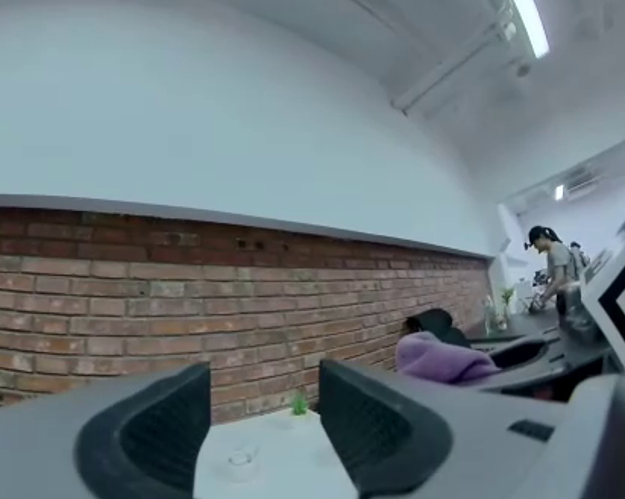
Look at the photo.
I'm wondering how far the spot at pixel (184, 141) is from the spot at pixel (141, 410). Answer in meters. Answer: 0.814 meters.
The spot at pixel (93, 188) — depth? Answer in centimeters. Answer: 43.1 centimeters.
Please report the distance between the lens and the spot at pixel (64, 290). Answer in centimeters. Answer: 41.4 centimeters.
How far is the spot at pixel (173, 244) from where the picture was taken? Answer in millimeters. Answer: 663 millimeters.
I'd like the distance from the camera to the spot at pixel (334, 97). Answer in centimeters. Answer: 132.4 centimeters.
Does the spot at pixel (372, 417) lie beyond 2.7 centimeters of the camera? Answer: Yes.
